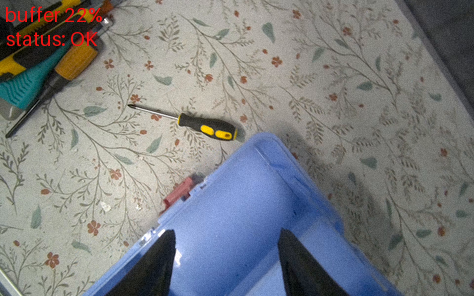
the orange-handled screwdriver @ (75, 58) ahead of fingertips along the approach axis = 18 centimeters
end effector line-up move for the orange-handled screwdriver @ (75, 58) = 20 centimeters to the left, 8 centimeters up
